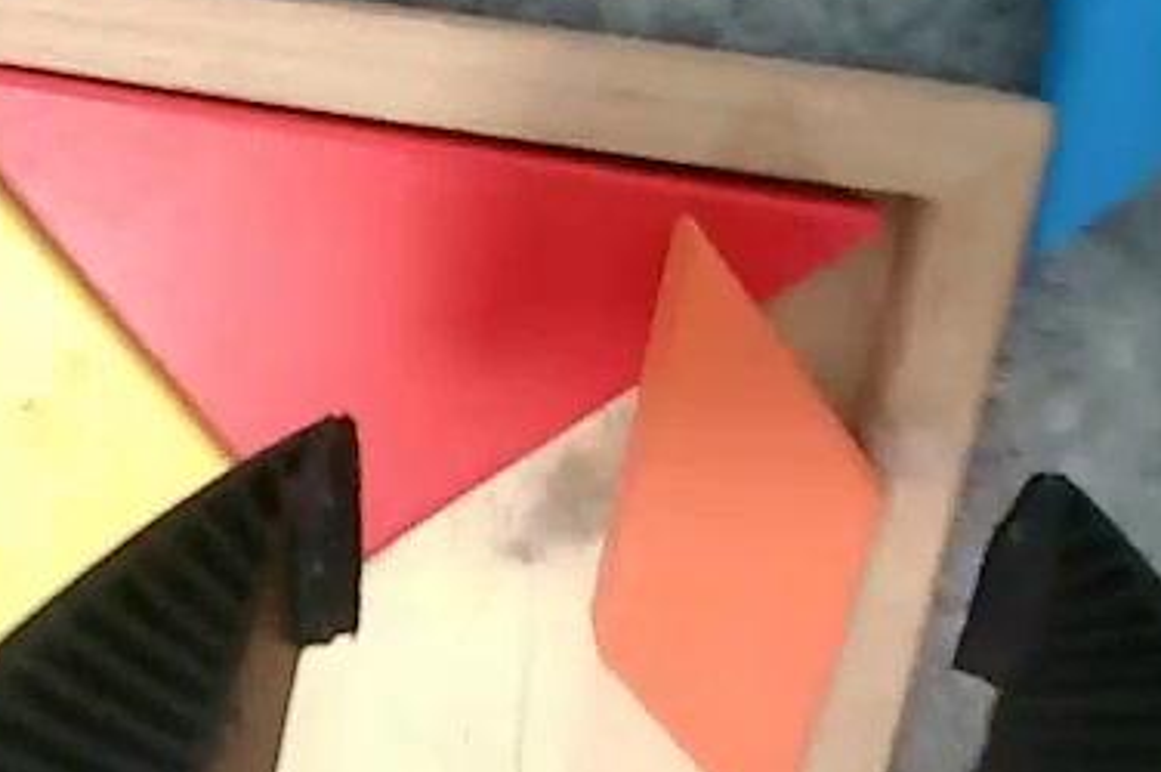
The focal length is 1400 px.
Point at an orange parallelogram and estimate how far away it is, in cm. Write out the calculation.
Position in the image: (730, 526)
Endpoints: (612, 504), (865, 559)
Size in pixels = sqrt((865 - 612)^2 + (559 - 504)^2) = 259 px
Actual size ≈ 2.7 cm
Depth = focal length * actual size / size in pixels = 1400 * 2.7 / 259 = 14.6 cm
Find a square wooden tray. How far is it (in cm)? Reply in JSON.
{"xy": [387, 50], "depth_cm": 13.6}
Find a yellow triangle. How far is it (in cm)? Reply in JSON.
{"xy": [16, 421], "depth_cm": 14.9}
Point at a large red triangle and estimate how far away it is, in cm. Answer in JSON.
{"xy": [353, 254], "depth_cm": 14.0}
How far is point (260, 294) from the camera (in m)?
0.142
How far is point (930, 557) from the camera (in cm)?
14.7
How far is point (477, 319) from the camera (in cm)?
14.1
